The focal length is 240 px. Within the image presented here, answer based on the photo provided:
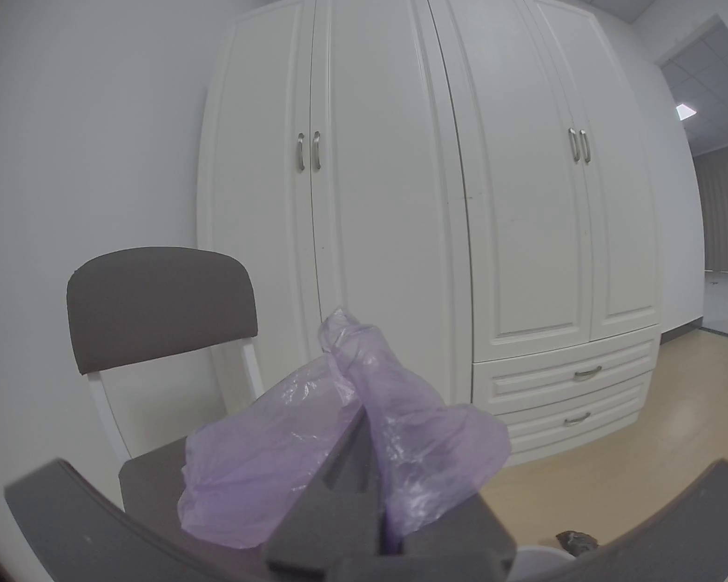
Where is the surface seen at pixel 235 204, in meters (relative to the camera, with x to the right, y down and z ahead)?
(-0.379, -0.247, 0.638)

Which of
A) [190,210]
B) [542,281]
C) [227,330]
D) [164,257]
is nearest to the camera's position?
[164,257]

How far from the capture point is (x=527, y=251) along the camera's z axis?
547mm

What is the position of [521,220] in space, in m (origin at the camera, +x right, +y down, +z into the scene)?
(0.411, -0.182, 0.539)

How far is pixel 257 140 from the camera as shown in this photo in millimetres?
604

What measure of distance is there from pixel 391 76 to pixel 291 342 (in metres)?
0.81

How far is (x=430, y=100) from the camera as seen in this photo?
524 mm

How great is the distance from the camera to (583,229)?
512 mm

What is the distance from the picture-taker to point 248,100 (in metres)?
0.59

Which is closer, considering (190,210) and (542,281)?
(542,281)

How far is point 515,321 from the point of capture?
57.7 centimetres

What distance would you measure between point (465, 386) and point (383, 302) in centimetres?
33.3

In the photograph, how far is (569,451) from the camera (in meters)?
0.60

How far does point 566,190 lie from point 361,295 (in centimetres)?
65.3

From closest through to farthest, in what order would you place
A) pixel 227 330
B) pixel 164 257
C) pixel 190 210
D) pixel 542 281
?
pixel 164 257 → pixel 227 330 → pixel 542 281 → pixel 190 210

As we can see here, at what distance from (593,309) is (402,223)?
0.63 metres

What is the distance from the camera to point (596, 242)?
509 mm

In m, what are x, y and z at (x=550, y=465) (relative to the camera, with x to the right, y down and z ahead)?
(0.625, 0.626, 0.581)

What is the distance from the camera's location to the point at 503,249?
21.90 inches

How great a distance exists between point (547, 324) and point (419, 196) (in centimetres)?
50.8

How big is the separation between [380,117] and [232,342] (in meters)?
0.78

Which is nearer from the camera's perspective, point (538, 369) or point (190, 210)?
point (538, 369)

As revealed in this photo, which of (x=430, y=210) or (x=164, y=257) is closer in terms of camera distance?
(x=164, y=257)
